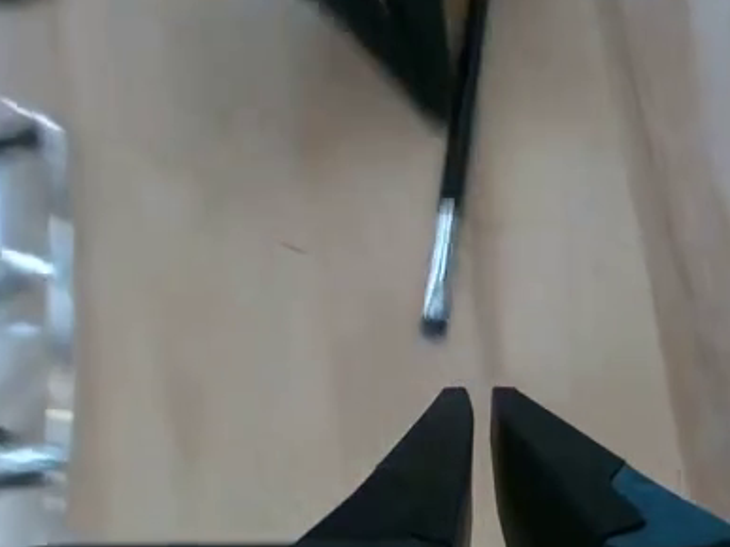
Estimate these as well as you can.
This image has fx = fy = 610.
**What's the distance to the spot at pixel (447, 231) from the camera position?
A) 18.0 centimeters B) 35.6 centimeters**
A) 18.0 centimeters

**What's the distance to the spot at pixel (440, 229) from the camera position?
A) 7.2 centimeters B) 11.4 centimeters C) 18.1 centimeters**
C) 18.1 centimeters

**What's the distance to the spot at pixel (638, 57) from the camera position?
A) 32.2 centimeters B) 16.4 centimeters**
B) 16.4 centimeters

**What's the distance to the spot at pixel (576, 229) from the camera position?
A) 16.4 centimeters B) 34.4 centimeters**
A) 16.4 centimeters

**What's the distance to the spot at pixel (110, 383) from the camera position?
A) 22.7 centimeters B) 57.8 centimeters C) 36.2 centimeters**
A) 22.7 centimeters

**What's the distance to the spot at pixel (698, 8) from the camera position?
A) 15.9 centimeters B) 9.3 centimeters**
A) 15.9 centimeters

